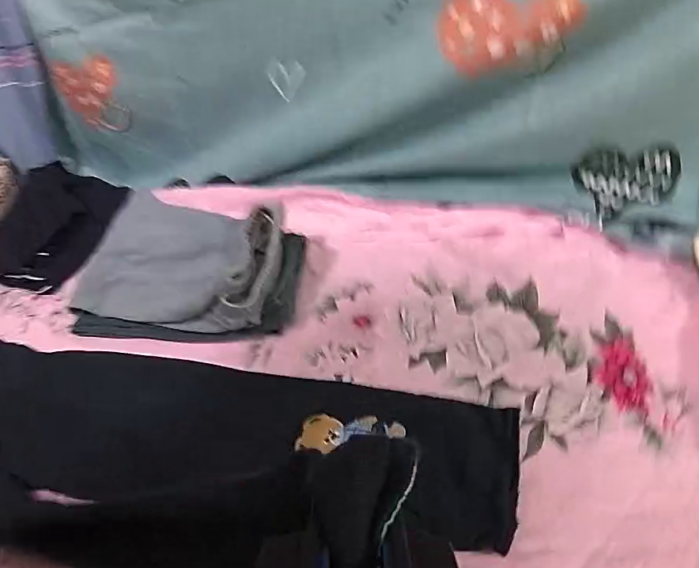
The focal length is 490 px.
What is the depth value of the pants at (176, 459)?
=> ~33.7 centimeters
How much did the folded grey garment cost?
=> The price of the folded grey garment cannot be determined from the photograph.
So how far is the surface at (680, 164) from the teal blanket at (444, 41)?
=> ~31.9 centimeters
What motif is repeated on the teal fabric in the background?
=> The teal fabric is decorated with a repeated heart motif.
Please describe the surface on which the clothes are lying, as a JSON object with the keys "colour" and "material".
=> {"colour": "pink", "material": "fabric"}
